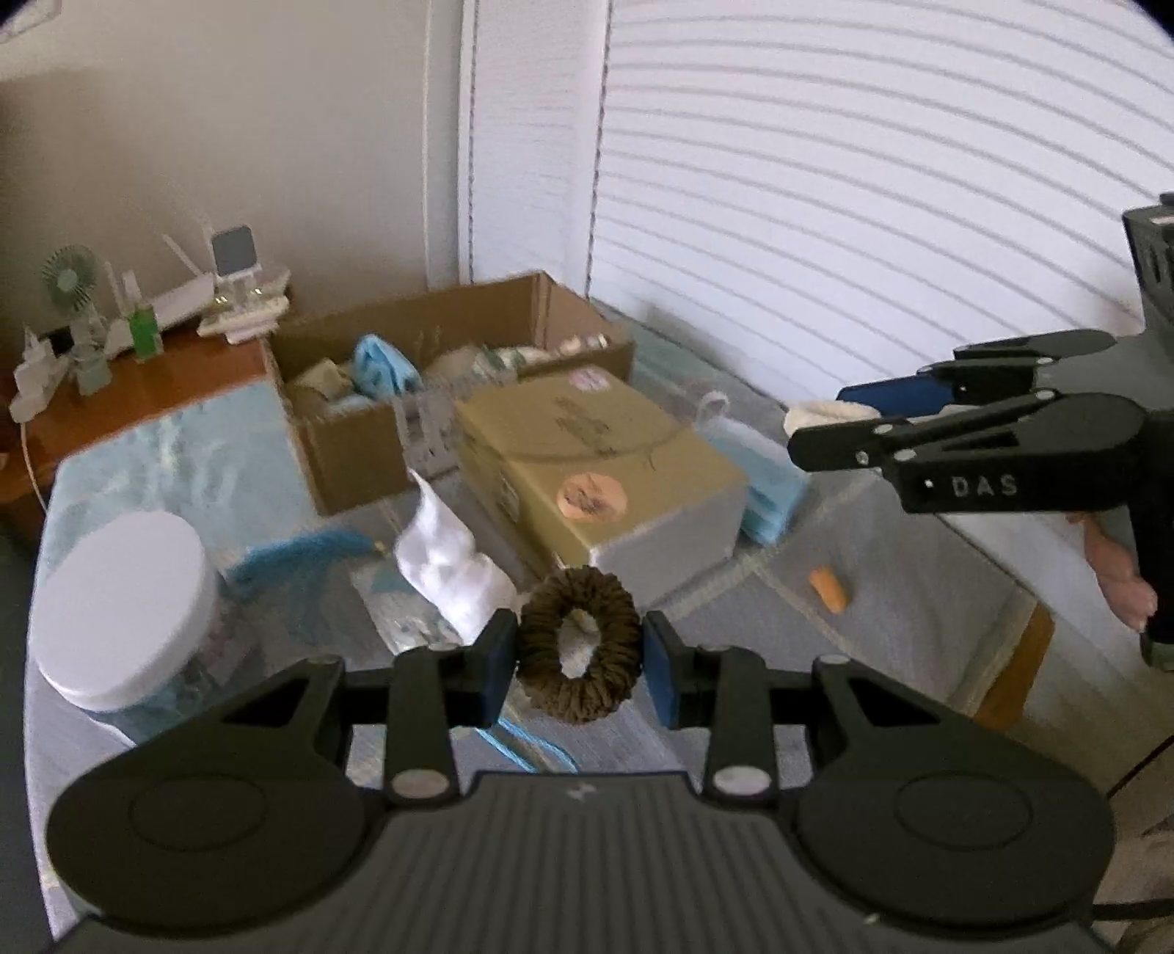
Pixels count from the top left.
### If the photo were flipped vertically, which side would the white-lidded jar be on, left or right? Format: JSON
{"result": "left"}

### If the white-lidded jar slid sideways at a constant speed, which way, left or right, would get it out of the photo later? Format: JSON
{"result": "right"}

